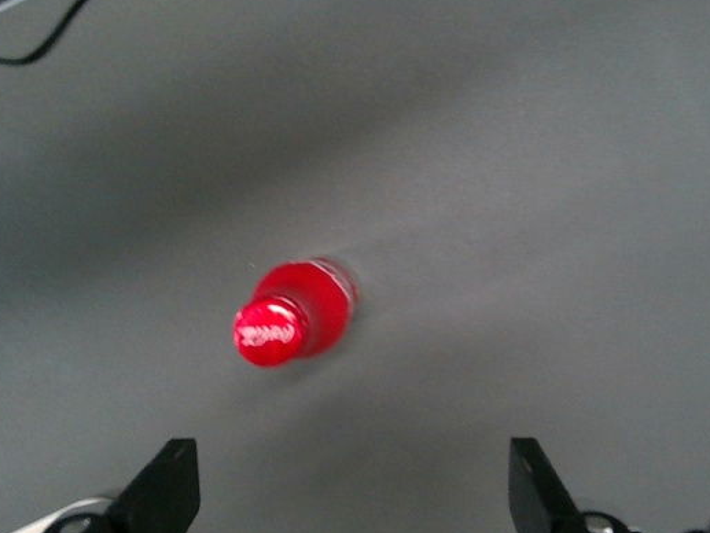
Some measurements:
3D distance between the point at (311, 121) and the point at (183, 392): 22 centimetres
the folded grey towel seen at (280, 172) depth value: not in view
